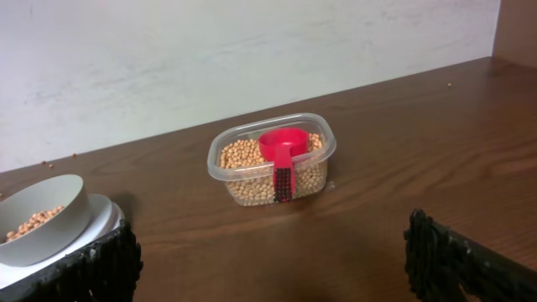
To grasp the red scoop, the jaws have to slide right.
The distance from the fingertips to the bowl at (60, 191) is 38 centimetres.
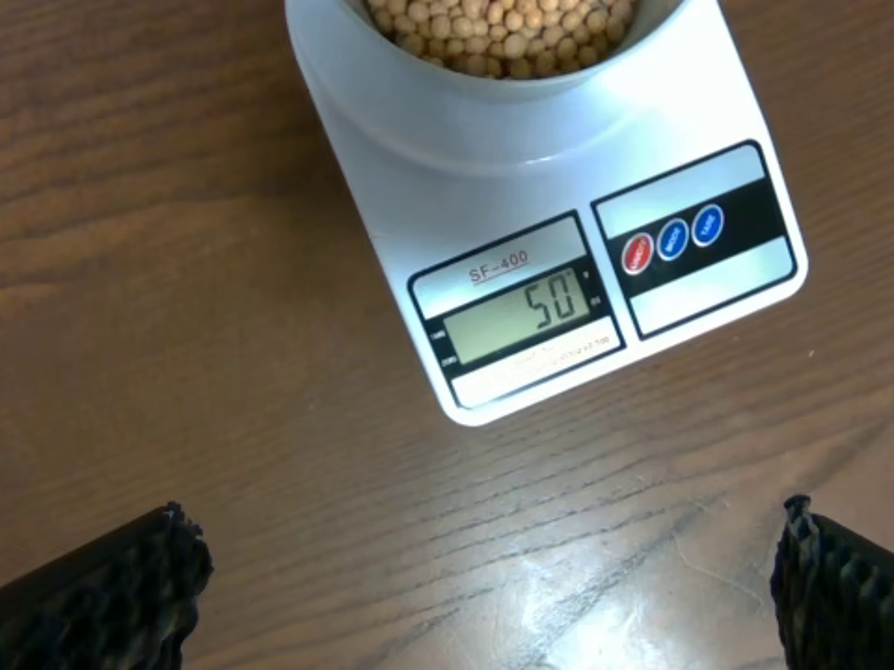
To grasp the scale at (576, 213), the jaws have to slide right.
